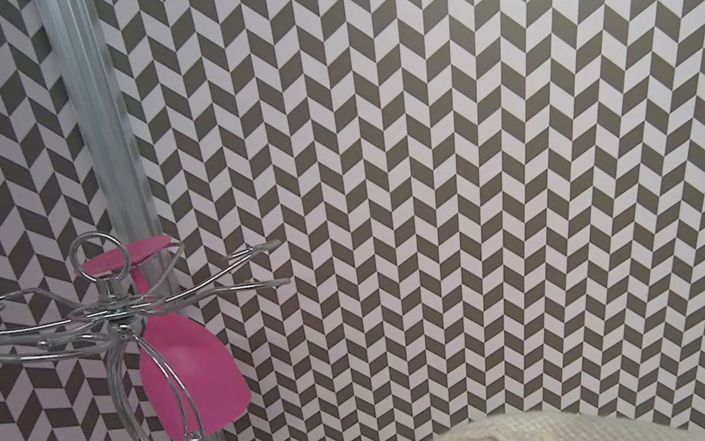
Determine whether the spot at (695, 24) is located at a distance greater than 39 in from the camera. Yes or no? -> No
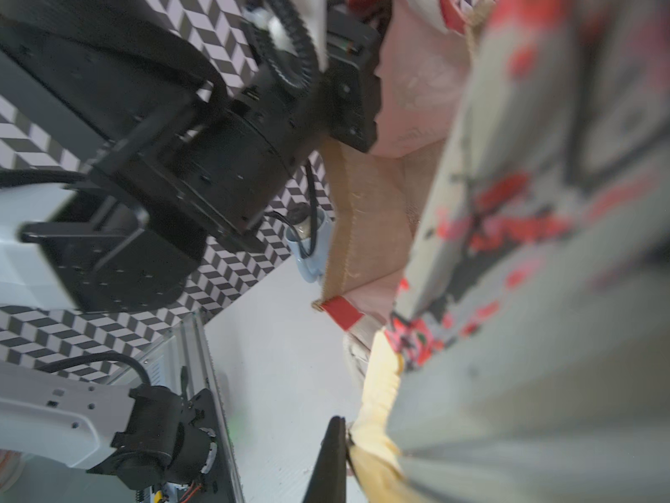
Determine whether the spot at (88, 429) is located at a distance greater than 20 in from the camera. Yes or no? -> No
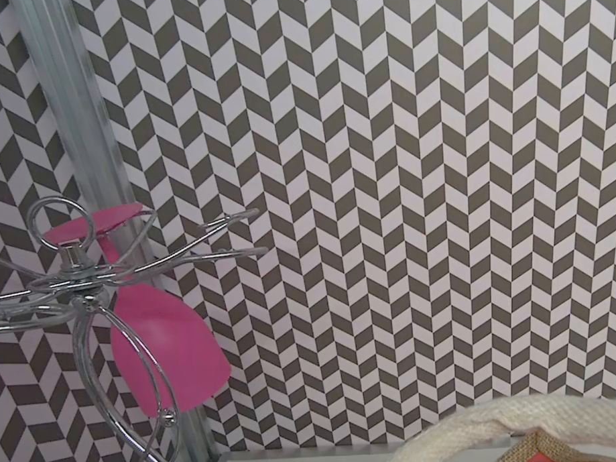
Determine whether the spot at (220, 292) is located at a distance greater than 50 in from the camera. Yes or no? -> No
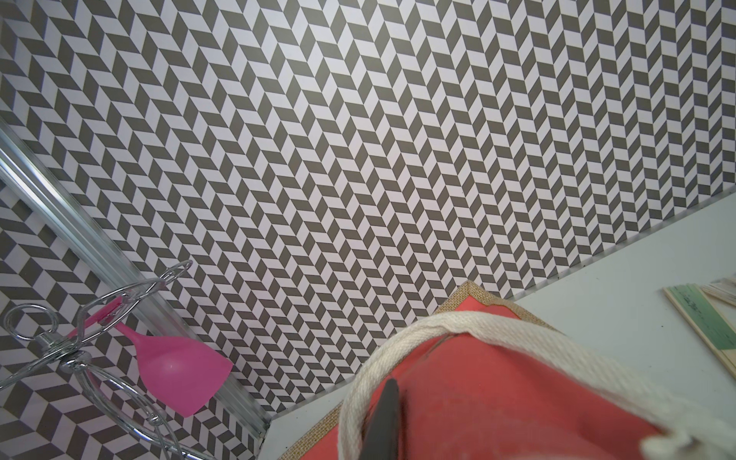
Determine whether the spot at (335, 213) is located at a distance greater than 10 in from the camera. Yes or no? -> Yes
